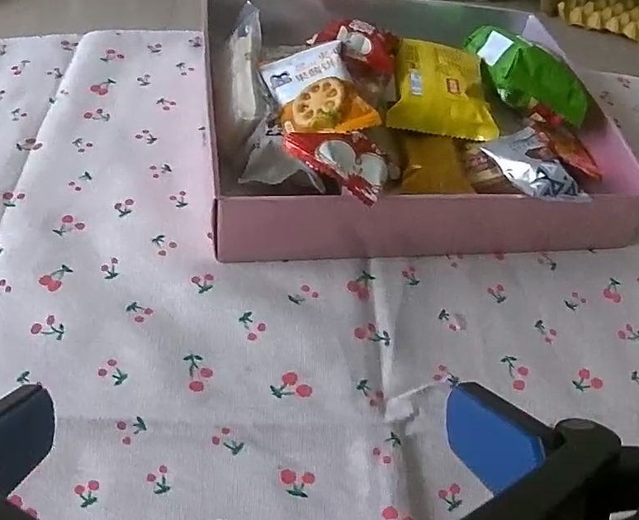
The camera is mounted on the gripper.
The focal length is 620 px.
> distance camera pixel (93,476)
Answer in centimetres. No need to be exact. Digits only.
23
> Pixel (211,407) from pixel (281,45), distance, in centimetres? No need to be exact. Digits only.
27
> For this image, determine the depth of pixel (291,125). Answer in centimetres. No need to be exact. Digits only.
31
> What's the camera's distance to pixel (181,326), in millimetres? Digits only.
276
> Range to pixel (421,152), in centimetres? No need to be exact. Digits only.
33
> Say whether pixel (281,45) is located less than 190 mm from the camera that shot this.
No.
